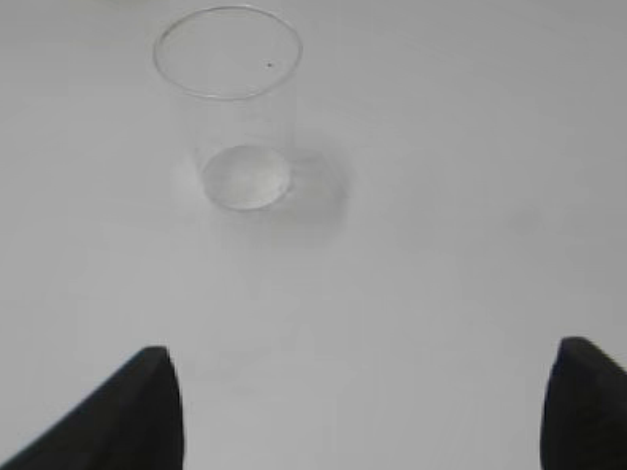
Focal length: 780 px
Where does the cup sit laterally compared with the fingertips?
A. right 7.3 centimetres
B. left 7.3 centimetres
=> B. left 7.3 centimetres
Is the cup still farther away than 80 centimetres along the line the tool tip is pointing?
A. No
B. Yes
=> A. No
